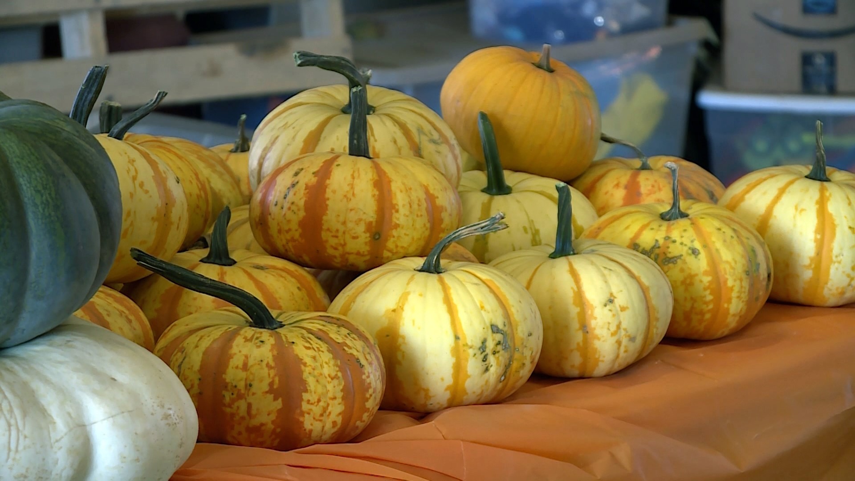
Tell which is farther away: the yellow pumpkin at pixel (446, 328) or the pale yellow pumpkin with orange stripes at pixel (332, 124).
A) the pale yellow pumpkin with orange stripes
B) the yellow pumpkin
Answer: A) the pale yellow pumpkin with orange stripes
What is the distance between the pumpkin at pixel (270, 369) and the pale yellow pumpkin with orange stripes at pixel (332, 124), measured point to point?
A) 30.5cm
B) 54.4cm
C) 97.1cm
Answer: A) 30.5cm
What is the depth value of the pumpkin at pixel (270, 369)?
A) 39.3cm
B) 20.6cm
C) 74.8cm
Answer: C) 74.8cm
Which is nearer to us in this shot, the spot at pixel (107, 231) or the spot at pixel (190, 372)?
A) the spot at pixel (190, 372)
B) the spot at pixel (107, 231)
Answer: B) the spot at pixel (107, 231)
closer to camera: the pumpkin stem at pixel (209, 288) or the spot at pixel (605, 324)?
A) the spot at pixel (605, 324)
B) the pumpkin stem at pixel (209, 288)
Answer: B) the pumpkin stem at pixel (209, 288)
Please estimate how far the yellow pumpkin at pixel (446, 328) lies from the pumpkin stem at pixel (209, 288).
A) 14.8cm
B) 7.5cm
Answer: A) 14.8cm
